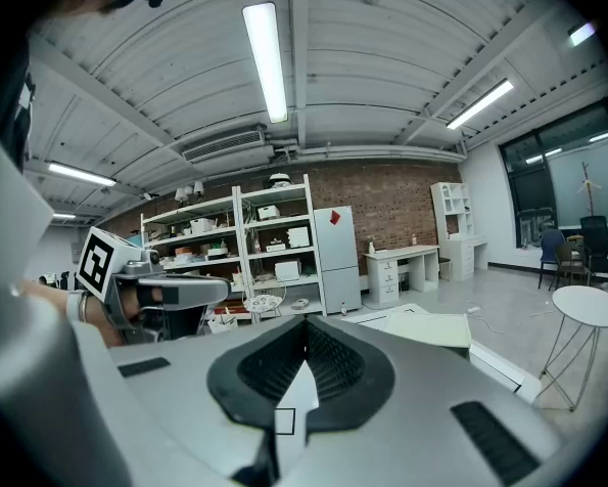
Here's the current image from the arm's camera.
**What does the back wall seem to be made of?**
The back wall seems to be made of brick.

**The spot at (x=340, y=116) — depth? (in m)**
Close to 1.92 metres.

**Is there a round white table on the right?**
Yes, a round white table stands on the right.

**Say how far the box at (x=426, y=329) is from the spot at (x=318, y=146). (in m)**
Roughly 3.19 metres.

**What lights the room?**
Long ceiling lights.

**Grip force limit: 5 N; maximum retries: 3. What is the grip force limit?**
5 N.

